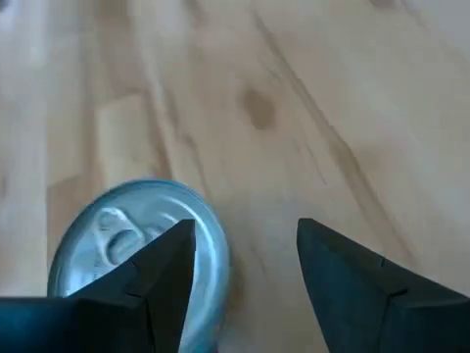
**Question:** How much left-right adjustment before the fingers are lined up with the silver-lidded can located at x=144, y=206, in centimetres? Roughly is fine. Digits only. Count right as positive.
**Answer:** -5

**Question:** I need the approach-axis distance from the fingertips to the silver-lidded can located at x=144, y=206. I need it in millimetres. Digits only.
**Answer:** 39

